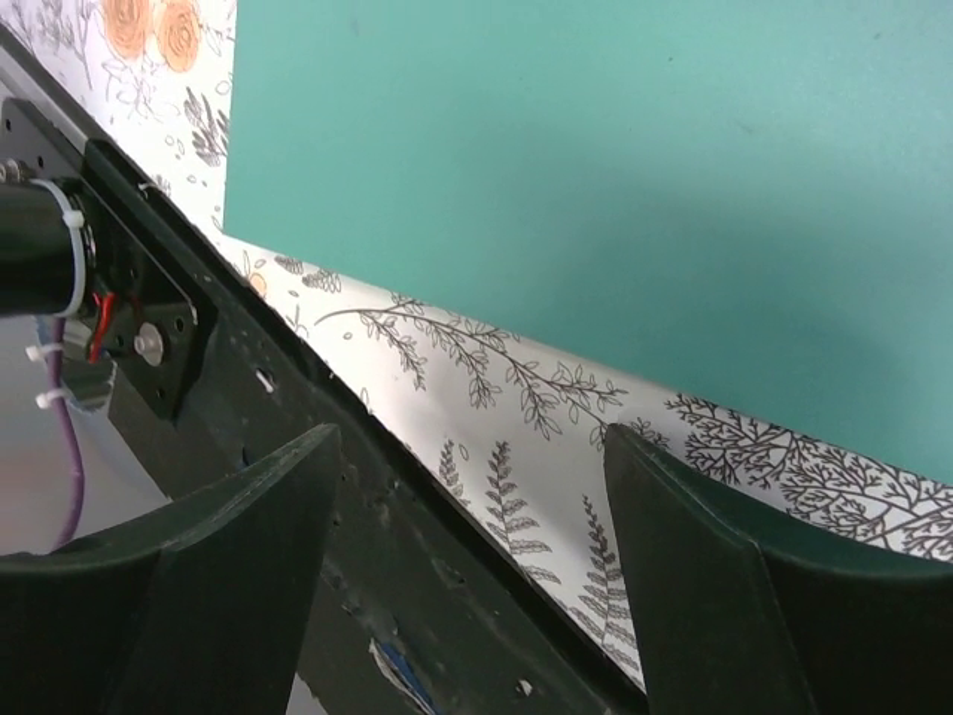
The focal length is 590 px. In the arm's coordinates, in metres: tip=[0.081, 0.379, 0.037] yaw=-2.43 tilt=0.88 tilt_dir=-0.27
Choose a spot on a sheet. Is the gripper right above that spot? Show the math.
Sheet: at (504, 416)
Going straight down, the gripper lands at: (518, 419)
Error right in the image ≈ -0.005 m
Error up in the image ≈ 0.000 m
Image right, in the arm's axes = (cos(yaw), sin(yaw)) = (cos(-2.43), sin(-2.43)) = (-0.757, -0.653)
Image up, in the arm's axes = (-sin(yaw), cos(yaw)) = (0.653, -0.757)
Move = error right · image right + error up · image up = -0.005 · (-0.757, -0.653) + 0.000 · (0.653, -0.757) = (0.004, 0.003) m
Target = tip + move = (0.081, 0.379) + (0.004, 0.003) = (0.085, 0.382) m
Distance to move = √(0.004² + 0.003²) = 0.005 m
Lined up (within 0.02 m)? 0.005 < 0.02, so yes
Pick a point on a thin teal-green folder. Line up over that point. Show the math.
Thin teal-green folder: at (693, 194)
Going straight down, the gripper lands at: (518, 419)
Error right in the image ≈ 0.045 m
Error up in the image ≈ 0.060 m
Image right, in the arm's axes = (cos(yaw), sin(yaw)) = (cos(-2.43), sin(-2.43)) = (-0.757, -0.653)
Image up, in the arm's axes = (-sin(yaw), cos(yaw)) = (0.653, -0.757)
Move = error right · image right + error up · image up = 0.045 · (-0.757, -0.653) + 0.060 · (0.653, -0.757) = (0.005, -0.075) m
Target = tip + move = (0.081, 0.379) + (0.005, -0.075) = (0.086, 0.304) m
Distance to move = √(0.005² + (-0.075)²) = 0.075 m
Lined up before the move (within 0.02 m)? 0.075 ≥ 0.02, so no
